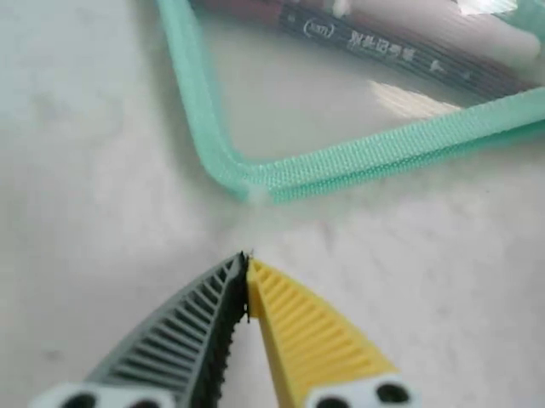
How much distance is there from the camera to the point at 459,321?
15.9 cm

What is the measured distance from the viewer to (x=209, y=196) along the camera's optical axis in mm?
165

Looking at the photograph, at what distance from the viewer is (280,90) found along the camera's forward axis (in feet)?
0.560

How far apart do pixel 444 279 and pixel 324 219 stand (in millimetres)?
56

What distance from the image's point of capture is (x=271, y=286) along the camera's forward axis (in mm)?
116

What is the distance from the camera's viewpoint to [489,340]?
0.515 ft

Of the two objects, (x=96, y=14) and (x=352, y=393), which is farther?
(x=96, y=14)

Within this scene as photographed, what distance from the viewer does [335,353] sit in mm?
91

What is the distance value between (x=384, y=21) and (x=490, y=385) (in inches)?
6.40

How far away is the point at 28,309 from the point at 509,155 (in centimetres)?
21.3

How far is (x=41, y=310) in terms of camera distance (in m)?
0.154

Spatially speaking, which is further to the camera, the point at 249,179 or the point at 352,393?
the point at 249,179

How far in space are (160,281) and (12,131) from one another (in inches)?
3.65

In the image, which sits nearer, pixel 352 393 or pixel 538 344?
pixel 352 393

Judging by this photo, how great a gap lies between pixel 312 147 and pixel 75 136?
103 millimetres

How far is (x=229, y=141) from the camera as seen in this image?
0.566 ft

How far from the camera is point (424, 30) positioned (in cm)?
17.7

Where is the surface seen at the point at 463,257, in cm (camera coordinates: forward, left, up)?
(16.4, -8.1, -2.3)

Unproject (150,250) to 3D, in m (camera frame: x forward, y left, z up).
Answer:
(0.162, 0.052, -0.020)

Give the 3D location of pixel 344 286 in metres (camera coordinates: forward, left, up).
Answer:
(0.163, -0.030, -0.036)
